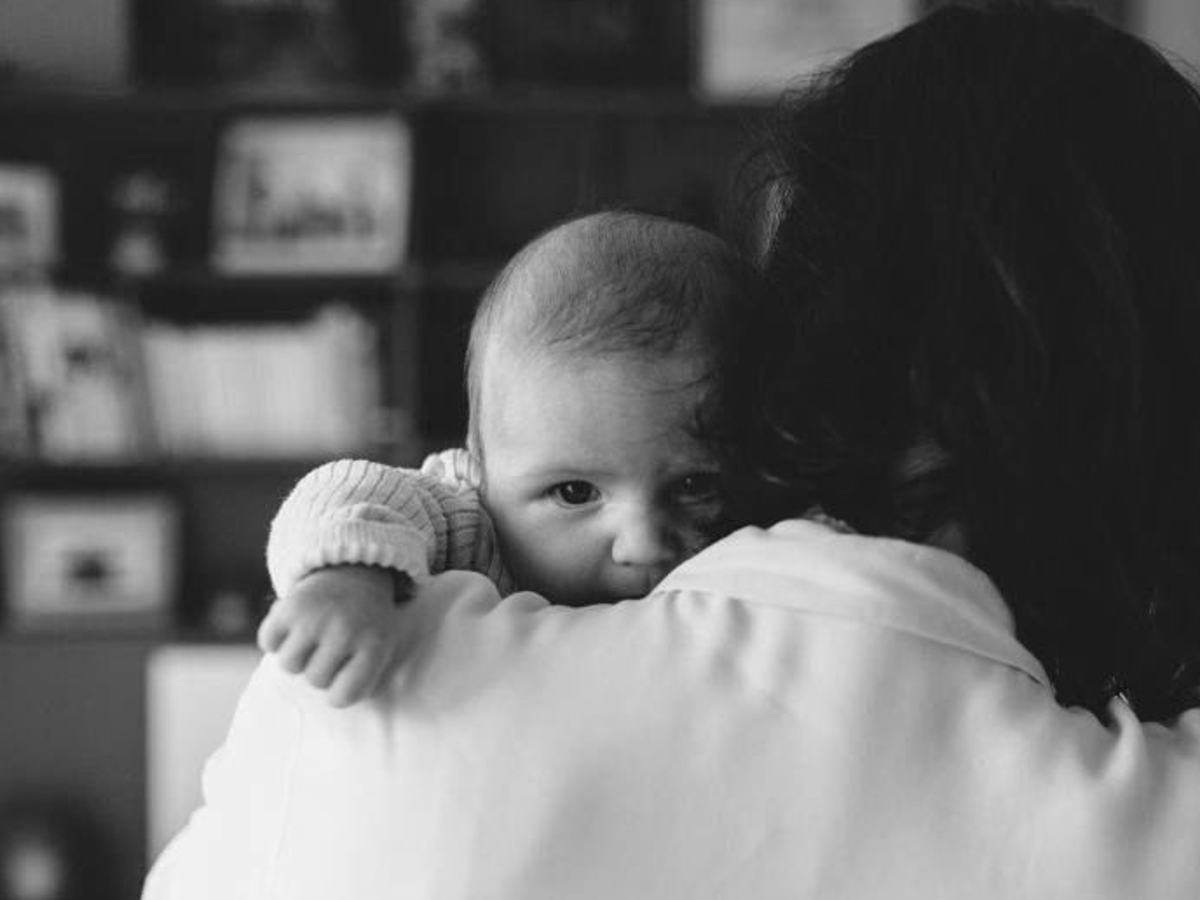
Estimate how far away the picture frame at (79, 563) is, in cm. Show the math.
Endpoints: (3, 563), (178, 563)
Actual span ≈ 35.5 cm
Span in pixels = 178 - 3 = 175 px
Focal length ≈ 1820 px
Depth = focal length × actual span / span in pixels = 1820 × 35.5 / 175 = 369.2 cm
